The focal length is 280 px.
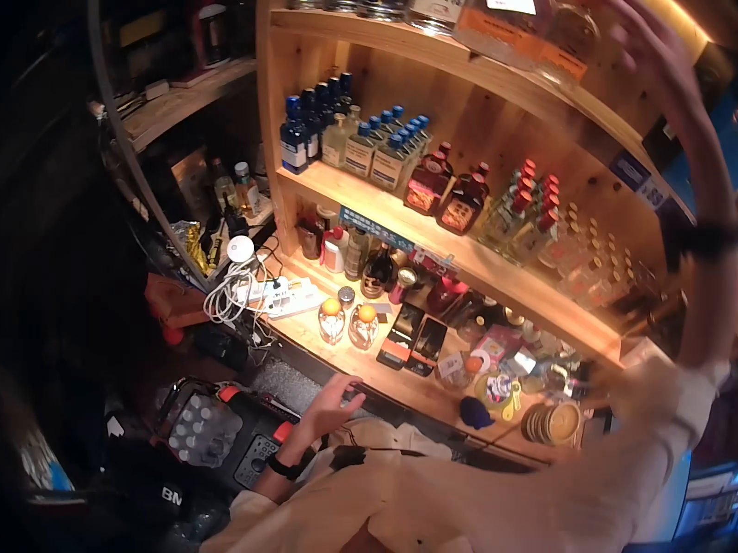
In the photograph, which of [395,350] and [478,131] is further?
[395,350]

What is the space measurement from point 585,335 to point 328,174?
703 mm

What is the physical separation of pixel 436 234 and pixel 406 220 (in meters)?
0.07

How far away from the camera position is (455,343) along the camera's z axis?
0.85 m

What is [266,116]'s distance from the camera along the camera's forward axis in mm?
477

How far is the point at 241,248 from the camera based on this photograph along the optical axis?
791 millimetres

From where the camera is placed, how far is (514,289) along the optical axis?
536 millimetres

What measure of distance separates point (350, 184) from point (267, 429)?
2.445ft

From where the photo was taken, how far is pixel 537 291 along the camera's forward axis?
0.54 metres

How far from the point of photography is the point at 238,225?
2.618 feet

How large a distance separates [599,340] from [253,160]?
115.8cm

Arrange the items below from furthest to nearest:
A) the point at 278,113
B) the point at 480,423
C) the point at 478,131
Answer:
1. the point at 480,423
2. the point at 478,131
3. the point at 278,113

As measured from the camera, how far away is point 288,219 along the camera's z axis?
31.49 inches

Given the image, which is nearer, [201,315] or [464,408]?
[464,408]

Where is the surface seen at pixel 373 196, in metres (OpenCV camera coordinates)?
(0.009, -0.177, 0.604)

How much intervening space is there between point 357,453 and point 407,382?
1.207ft

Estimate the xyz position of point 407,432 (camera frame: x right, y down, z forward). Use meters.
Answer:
(0.085, 0.368, 0.589)

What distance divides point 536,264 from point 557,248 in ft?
0.21

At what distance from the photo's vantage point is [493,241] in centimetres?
55.8

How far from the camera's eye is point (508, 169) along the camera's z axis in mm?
571

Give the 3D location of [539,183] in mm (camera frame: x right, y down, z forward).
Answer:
(388, -216, 538)

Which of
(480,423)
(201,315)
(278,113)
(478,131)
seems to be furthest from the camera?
(201,315)

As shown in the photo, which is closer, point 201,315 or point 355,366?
point 355,366
